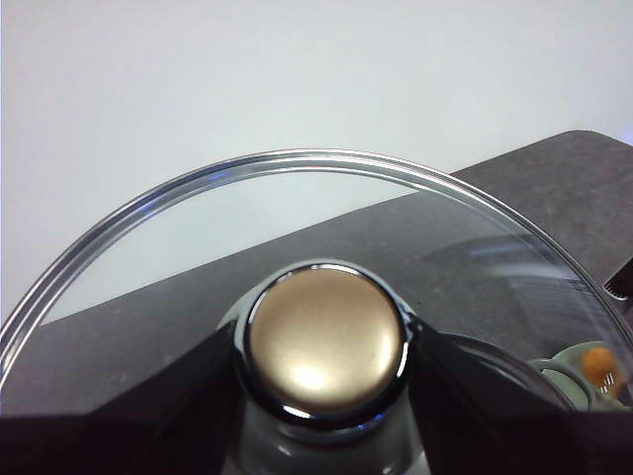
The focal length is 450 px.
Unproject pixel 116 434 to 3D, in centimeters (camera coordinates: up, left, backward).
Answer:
(-3.0, 3.1, -6.8)

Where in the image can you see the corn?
(600,363)

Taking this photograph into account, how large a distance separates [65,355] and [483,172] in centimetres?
83.6

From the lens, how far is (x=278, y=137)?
76.8 centimetres

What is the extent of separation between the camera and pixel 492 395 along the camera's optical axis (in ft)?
0.279

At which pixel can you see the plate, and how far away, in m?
[567,383], 0.419 m

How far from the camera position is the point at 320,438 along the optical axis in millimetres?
99

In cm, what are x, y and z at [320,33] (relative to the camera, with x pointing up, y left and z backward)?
(32.4, 0.5, -71.3)

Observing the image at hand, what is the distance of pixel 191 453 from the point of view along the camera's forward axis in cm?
9.5

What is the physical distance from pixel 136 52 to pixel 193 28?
0.284 feet

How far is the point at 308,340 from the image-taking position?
105mm

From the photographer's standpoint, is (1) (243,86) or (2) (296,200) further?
(2) (296,200)

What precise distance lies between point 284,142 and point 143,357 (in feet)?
1.352

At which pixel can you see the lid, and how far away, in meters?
[298,228], 0.901 meters

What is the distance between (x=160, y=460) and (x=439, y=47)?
2.750 ft

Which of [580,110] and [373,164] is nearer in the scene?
[373,164]

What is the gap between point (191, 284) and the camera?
0.798 m

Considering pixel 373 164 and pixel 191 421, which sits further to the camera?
pixel 373 164

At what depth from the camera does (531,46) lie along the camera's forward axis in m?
0.853

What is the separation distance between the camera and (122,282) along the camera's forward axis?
80.0 centimetres
